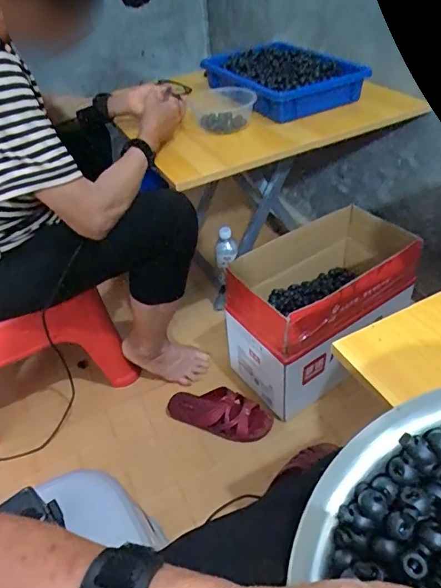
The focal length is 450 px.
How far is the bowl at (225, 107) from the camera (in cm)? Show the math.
Edge pixels: (187, 105), (256, 96)
True size ≈ 16.1 cm
Size in pixels = √((256 − 187)² + (105 − 96)²) = 70 px
Depth = focal length × true size ÷ size in pixels = 450 × 16.1 ÷ 70 = 103.5 cm
